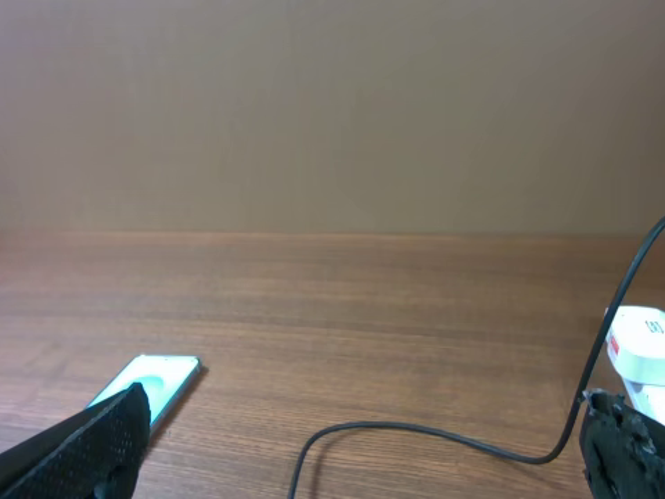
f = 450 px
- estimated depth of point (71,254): 69.9 centimeters.
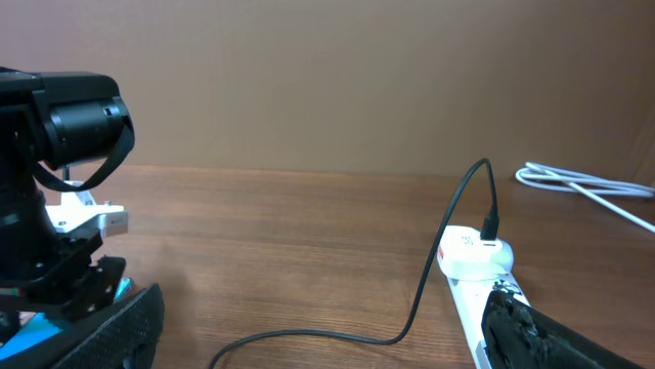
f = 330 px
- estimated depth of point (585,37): 51.9 centimeters.
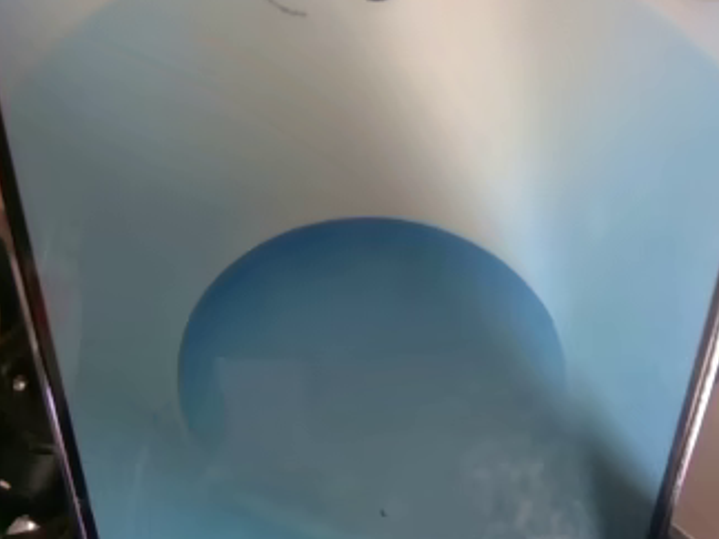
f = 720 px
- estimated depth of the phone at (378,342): 7.2 centimeters.
